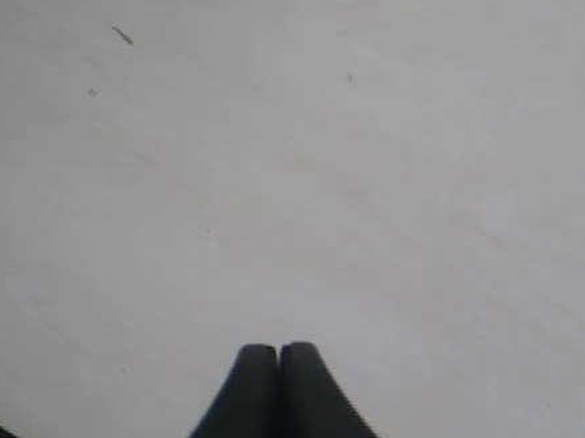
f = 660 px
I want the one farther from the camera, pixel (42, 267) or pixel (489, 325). pixel (42, 267)
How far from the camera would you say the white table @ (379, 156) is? 304 mm
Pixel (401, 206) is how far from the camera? 303 mm
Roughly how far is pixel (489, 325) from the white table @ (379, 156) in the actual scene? 90 mm
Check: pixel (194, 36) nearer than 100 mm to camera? no
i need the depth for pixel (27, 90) 342 mm
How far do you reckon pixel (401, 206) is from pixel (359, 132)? 39 mm
